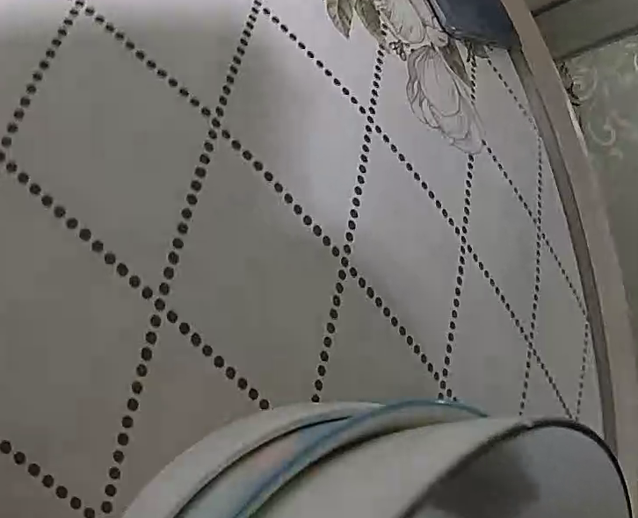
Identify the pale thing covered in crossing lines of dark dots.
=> It looks like a tablecloth or a patterned tabletop.
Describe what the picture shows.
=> A tilted close-up shows a pale surface with a dark dotted diamond pattern and a floral drawing, with a dark blue object at the top and smooth, pale curved shapes at the bottom.
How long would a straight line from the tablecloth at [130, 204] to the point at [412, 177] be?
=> 12.5 centimeters
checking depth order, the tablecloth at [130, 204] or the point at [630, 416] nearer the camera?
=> the tablecloth at [130, 204]
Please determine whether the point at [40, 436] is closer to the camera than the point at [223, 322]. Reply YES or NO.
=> YES
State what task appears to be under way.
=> The task isn't clear from this photo, as nothing is plainly being handled.
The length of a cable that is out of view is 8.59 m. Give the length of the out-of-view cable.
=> 8.59 m
